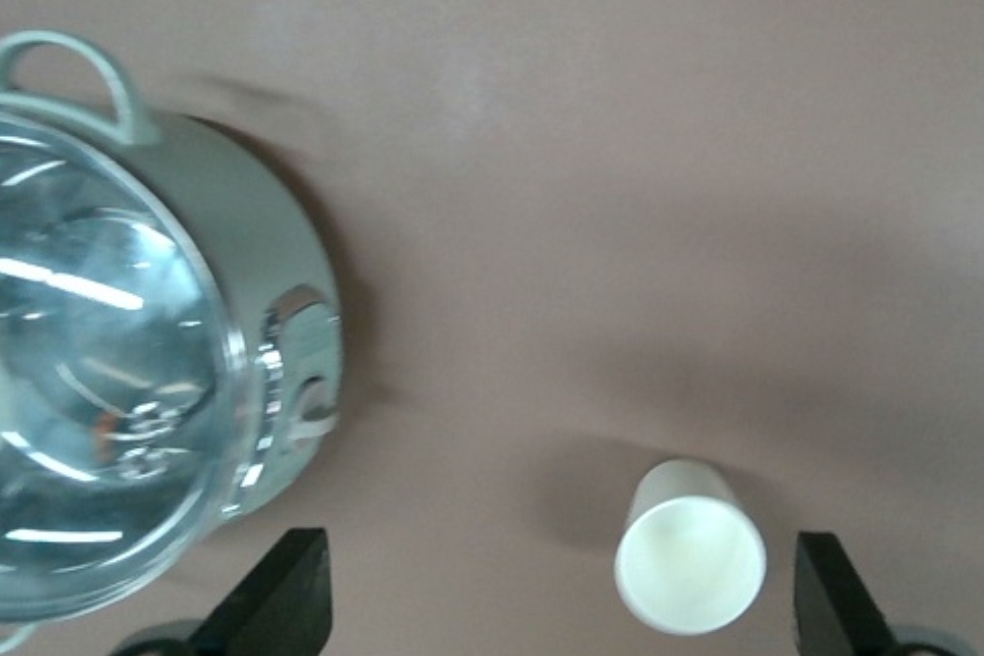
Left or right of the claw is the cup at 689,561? To center on the cup at 689,561, the arm must translate right.
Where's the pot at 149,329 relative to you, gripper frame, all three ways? The end effector reaches the pot at 149,329 with its fingertips after moving 9.9 inches to the left, 0.3 inches up and 11.1 inches forward.
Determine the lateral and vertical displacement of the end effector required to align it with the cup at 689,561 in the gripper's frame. In the gripper's frame, pointing the fingers straight at the cup at 689,561 calls for a shift of 2.0 inches to the right and 4.5 inches down.
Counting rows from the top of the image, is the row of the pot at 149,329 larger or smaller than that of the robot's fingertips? The row number is smaller for the pot at 149,329.
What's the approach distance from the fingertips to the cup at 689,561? The approach-axis offset between the TCP and the cup at 689,561 is 10.0 inches.
